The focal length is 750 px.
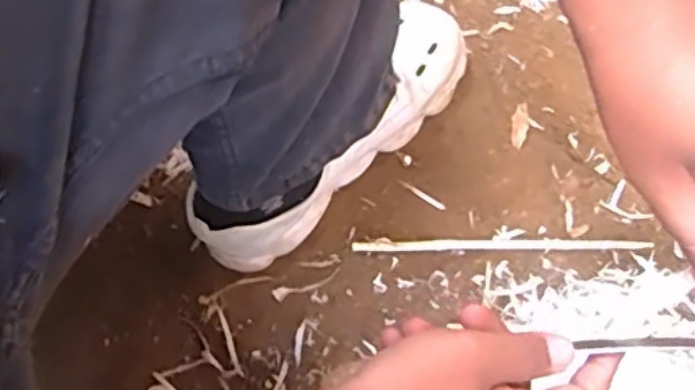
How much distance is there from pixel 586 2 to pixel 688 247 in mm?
111

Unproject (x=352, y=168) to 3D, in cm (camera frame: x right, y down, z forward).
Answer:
(0.5, -2.4, 66.7)

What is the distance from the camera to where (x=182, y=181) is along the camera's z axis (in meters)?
0.733

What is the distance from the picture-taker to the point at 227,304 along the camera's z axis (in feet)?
2.242

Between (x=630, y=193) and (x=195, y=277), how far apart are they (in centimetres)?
41.7

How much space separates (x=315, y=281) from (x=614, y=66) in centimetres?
42.1

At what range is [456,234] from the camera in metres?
0.652

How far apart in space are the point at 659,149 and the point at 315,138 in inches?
11.72

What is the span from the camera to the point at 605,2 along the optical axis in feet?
0.908

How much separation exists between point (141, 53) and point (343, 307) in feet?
1.231

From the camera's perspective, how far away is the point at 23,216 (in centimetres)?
33.8

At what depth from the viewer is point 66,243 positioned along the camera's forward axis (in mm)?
381

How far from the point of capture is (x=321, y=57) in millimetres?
432

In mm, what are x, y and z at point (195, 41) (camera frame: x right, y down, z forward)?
(-67, -68, 335)

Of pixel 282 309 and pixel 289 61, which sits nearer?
pixel 289 61

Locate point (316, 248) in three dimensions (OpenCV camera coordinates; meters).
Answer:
(-0.027, 0.048, 0.674)

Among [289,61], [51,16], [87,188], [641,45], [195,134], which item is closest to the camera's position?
[641,45]

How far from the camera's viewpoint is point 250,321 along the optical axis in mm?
674

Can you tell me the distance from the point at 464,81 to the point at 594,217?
0.173m

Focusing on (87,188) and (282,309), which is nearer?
(87,188)

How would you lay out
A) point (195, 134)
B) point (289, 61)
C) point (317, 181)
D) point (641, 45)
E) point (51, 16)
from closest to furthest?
point (641, 45)
point (51, 16)
point (289, 61)
point (195, 134)
point (317, 181)

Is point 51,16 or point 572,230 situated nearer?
point 51,16

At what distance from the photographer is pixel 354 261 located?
0.661m
